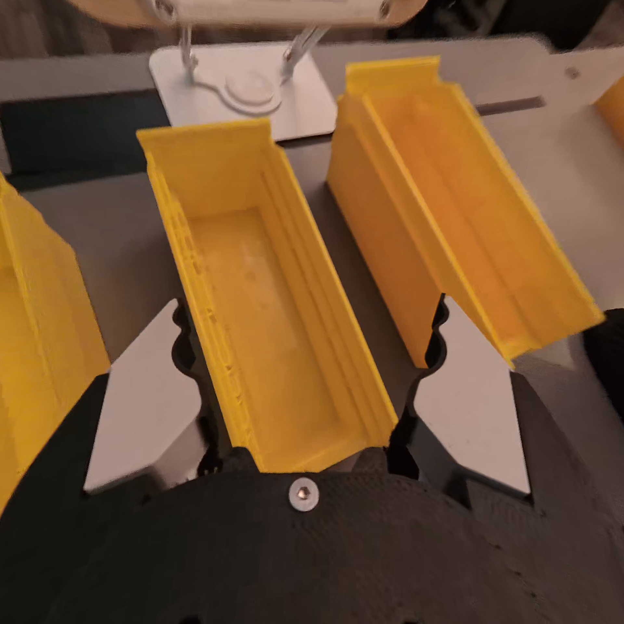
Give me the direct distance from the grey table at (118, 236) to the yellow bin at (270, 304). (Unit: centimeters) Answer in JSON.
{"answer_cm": 17.3}
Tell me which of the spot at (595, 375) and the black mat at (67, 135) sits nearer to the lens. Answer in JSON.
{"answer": "black mat at (67, 135)"}
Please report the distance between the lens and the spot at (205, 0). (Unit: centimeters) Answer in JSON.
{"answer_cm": 19.2}
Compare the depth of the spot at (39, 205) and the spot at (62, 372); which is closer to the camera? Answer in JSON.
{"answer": "spot at (62, 372)"}
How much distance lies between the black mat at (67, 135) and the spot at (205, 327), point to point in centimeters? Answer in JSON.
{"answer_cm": 30.8}
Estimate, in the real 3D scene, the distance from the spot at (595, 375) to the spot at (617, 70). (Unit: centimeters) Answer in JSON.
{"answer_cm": 82.3}
